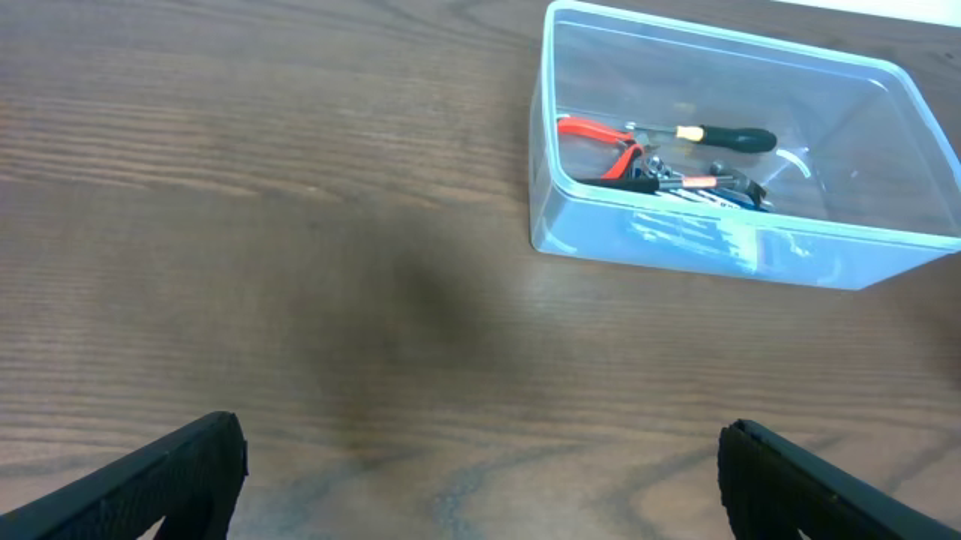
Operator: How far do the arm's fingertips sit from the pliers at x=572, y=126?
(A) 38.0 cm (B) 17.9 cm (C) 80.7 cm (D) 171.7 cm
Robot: A
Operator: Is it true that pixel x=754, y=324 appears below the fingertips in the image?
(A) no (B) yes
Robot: A
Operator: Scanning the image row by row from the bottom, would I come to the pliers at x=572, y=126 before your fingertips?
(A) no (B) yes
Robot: A
